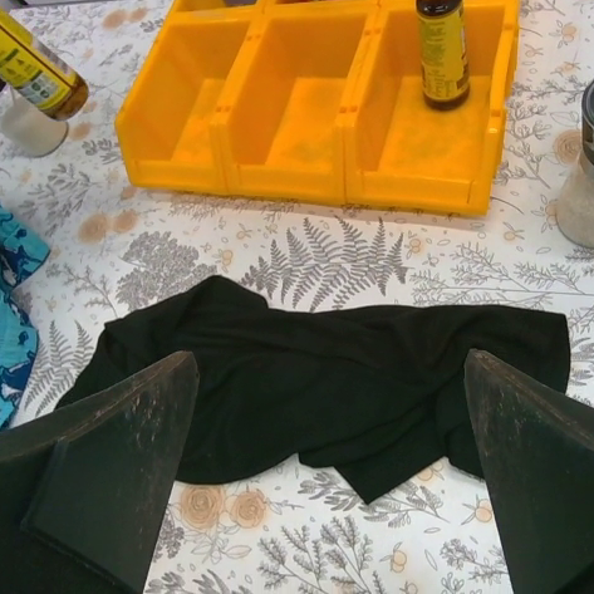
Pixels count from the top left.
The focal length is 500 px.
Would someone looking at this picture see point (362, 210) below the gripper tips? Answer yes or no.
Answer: No.
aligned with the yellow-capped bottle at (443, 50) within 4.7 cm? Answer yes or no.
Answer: No.
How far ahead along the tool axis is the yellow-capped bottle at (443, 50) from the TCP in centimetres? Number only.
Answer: 34.4
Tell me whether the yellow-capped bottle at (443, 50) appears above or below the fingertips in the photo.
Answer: Above.
